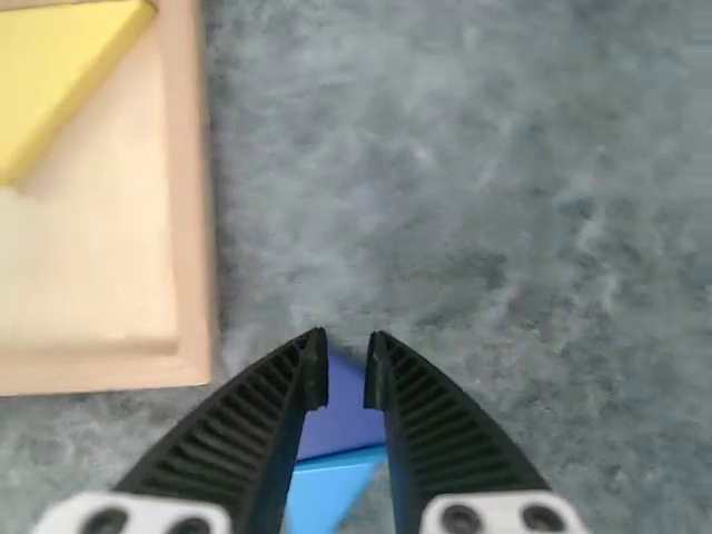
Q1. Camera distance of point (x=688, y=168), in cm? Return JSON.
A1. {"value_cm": 14.9}

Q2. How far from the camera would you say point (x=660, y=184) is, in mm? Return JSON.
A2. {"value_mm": 149}

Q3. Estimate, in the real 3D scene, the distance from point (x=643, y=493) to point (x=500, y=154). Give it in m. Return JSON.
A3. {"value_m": 0.112}

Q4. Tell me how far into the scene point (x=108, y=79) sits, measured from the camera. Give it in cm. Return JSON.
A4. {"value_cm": 15.4}

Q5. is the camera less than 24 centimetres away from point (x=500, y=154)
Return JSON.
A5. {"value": true}

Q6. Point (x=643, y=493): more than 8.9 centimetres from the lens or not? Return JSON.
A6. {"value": true}

